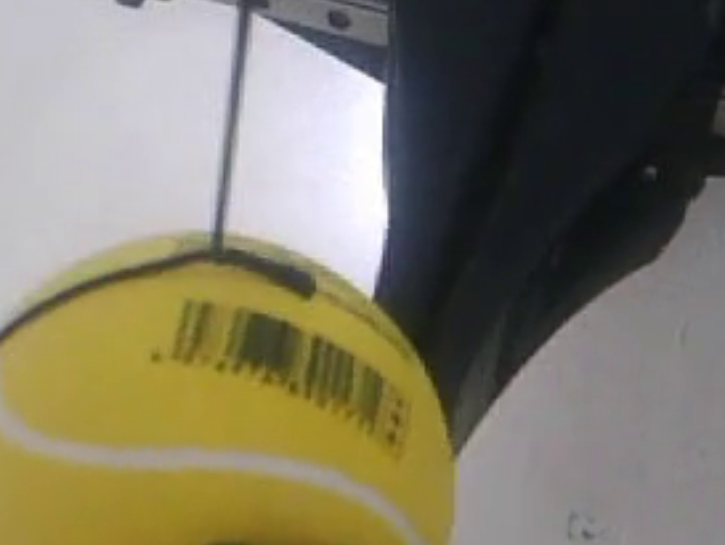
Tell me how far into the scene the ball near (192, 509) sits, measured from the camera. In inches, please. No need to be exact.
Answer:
5 inches
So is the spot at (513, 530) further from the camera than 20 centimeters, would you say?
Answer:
Yes
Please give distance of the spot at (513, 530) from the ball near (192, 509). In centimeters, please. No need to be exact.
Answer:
25 centimeters
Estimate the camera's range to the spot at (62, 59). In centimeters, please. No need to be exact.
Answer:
55 centimeters
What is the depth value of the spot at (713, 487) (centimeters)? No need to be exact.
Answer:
39 centimeters
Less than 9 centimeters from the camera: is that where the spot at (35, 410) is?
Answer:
No
